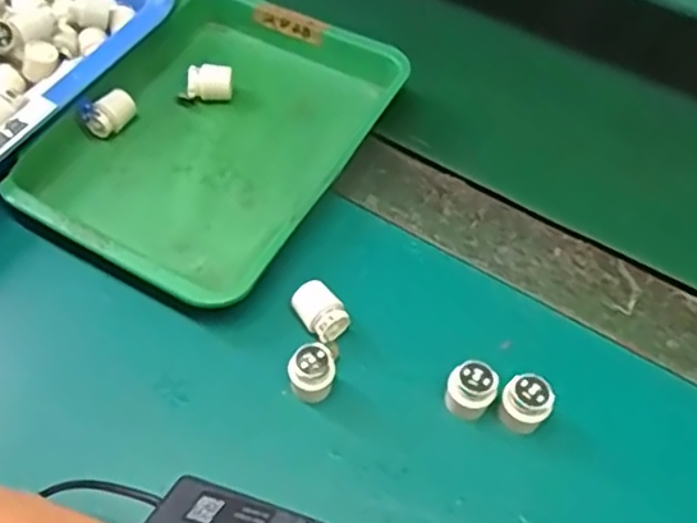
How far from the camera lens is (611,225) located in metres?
0.580

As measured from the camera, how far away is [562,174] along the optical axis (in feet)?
1.866

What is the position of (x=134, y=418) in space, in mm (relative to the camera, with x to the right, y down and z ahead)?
(-105, 77, 346)

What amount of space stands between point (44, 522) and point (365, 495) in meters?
0.139

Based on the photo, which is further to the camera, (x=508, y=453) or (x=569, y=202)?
(x=569, y=202)

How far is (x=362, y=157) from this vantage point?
439 mm

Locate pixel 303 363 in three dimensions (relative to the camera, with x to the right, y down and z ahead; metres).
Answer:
(-0.021, 0.047, 0.334)

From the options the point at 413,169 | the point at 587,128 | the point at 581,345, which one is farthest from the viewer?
the point at 587,128

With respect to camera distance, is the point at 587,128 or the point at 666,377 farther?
the point at 587,128

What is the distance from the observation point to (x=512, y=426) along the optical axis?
347 mm

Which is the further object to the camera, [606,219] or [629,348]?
[606,219]

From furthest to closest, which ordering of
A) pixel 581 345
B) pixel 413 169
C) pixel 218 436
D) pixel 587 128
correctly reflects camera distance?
1. pixel 587 128
2. pixel 413 169
3. pixel 581 345
4. pixel 218 436

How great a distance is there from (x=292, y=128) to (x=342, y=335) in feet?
0.485

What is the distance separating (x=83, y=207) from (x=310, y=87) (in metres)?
0.161

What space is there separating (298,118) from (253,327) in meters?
0.153

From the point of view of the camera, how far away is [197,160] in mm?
431

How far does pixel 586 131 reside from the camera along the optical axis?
0.563 m

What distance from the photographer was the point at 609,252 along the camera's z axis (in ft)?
1.373

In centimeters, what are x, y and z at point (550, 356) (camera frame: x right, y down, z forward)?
(10.0, 4.8, 37.6)

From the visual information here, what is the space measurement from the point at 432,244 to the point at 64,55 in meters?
0.262

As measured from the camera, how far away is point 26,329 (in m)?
0.372

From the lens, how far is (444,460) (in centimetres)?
34.1

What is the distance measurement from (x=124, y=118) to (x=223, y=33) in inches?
3.89
